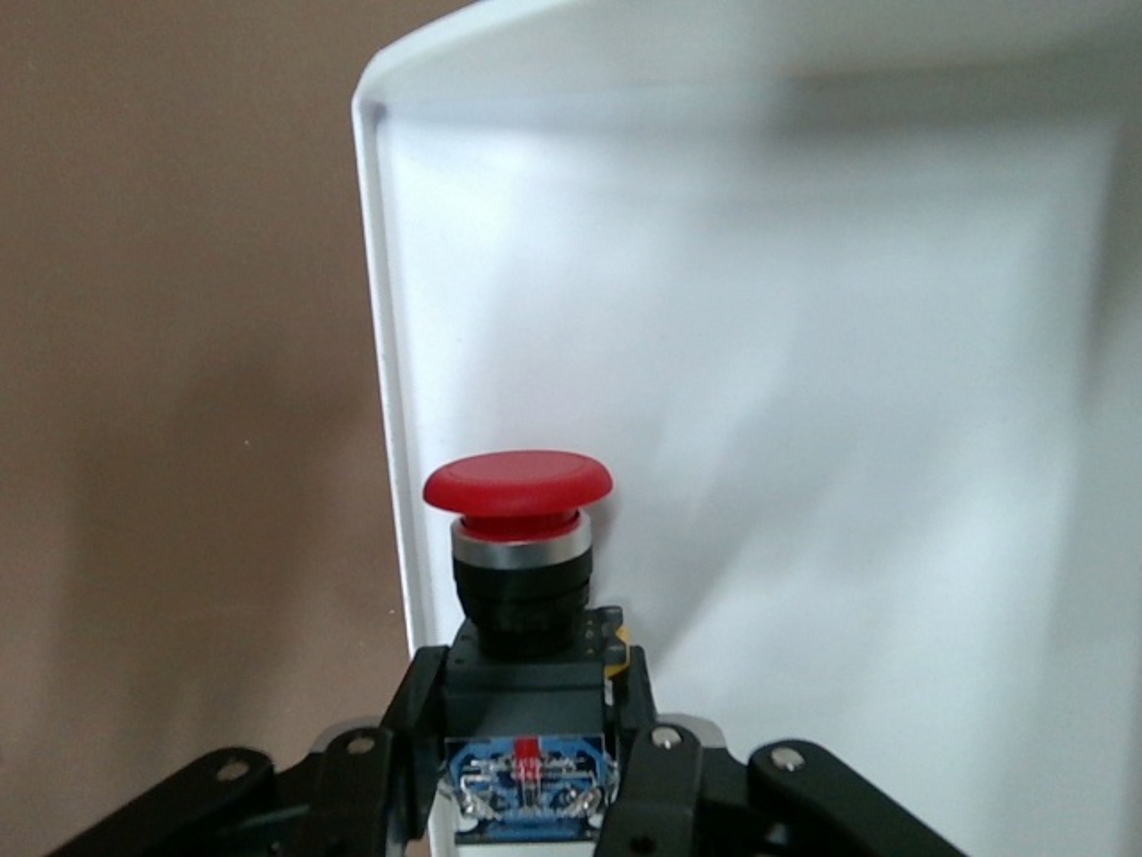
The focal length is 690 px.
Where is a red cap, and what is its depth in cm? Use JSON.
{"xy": [521, 495], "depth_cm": 14.3}
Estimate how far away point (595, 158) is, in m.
0.178
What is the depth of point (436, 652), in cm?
15.8
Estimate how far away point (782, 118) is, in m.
0.172
